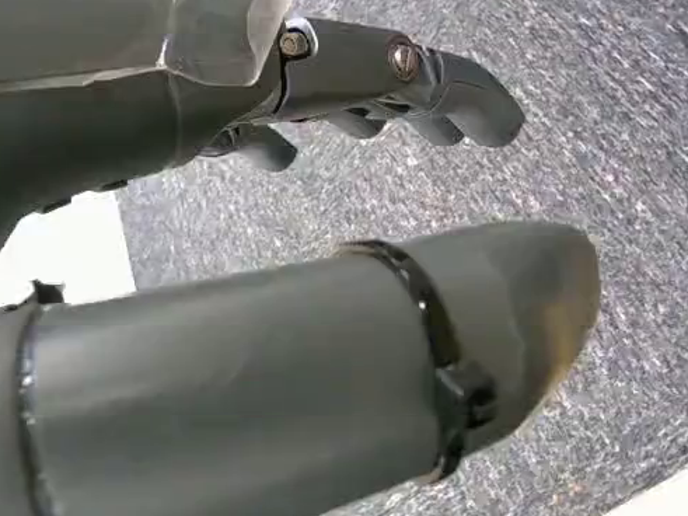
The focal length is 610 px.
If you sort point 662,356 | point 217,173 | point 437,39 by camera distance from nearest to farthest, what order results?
point 662,356 → point 437,39 → point 217,173

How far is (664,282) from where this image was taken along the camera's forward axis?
0.536 m

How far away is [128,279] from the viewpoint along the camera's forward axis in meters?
1.336

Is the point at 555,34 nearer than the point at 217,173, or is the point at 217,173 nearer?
the point at 555,34

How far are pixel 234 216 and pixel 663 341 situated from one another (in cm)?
72.3

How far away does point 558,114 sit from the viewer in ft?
2.096

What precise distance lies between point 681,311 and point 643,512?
0.181 metres

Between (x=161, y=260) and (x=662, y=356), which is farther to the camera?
(x=161, y=260)

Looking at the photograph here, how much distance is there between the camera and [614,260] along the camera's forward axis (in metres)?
0.574

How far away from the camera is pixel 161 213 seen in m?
1.255

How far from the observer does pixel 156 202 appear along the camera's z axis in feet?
4.211

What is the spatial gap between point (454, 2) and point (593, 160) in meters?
0.296

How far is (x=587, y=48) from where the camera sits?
0.624 metres

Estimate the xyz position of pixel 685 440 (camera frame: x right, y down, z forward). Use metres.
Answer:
(0.294, 0.157, 0.505)

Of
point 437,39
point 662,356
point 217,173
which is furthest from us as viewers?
point 217,173

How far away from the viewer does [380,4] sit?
86.3 centimetres

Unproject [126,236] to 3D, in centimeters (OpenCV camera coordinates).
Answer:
(-48.2, -4.8, 137.0)

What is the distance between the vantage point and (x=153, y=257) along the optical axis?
4.124 ft

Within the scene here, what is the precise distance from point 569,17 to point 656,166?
198 mm

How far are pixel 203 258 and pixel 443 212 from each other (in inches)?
21.14

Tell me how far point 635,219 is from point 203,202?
789 mm

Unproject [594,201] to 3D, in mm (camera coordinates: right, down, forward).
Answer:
(248, -56, 596)

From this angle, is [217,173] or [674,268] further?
[217,173]
